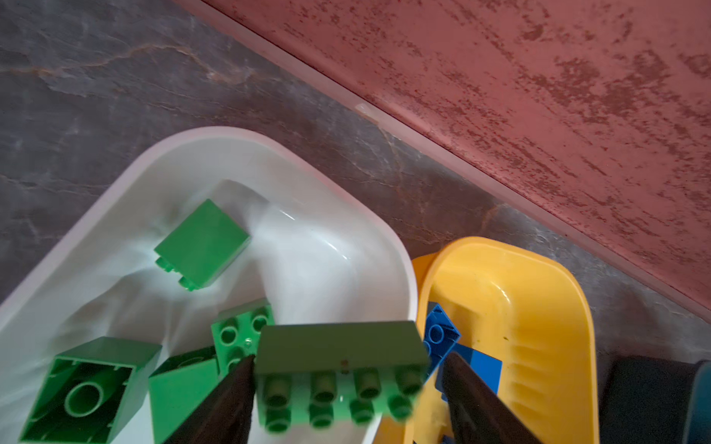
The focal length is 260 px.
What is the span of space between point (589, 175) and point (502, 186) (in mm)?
76

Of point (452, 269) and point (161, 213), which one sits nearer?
point (161, 213)

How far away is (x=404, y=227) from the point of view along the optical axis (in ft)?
0.773

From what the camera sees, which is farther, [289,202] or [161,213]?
[289,202]

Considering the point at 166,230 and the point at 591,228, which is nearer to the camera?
the point at 166,230

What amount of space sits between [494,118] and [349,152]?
13.4 centimetres

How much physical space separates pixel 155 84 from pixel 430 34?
20.0 centimetres

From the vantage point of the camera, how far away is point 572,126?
0.217 meters

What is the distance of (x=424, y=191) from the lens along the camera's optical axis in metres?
0.250

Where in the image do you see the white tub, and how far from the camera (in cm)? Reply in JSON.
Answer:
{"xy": [208, 133], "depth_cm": 12.7}

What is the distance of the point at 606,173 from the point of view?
0.818ft

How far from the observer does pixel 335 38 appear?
0.216 m

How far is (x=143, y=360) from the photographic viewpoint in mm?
130

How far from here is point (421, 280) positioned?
6.36 inches

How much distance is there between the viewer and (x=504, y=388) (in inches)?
9.68

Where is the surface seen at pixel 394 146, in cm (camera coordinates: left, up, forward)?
(-3.6, 6.7, 24.5)

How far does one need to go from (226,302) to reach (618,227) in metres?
0.436

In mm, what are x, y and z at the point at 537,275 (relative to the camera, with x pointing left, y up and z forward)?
(-152, -42, 219)

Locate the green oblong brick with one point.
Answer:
(339, 371)
